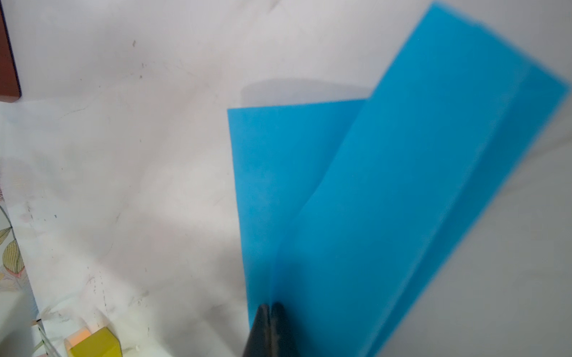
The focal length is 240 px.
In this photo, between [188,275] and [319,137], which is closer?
[319,137]

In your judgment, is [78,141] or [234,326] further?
[78,141]

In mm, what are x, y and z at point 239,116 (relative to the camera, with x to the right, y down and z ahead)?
(-16, -20, 83)

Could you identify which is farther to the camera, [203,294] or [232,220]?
[203,294]

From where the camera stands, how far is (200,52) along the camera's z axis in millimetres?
87

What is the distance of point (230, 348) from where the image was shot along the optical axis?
0.12 m

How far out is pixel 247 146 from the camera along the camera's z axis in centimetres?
8.4

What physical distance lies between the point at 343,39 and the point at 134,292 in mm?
196

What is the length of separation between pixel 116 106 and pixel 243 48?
0.304ft

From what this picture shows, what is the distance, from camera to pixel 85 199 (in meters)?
0.18

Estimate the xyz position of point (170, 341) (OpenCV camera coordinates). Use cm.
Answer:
(-7.6, 10.0, 15.1)

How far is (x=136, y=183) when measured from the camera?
0.430 feet

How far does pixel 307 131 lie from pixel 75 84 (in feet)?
0.55

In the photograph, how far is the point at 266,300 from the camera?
0.318 ft

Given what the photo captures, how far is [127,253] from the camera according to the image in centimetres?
15.8

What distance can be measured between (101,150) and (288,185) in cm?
13.8

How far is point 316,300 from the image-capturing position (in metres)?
0.08
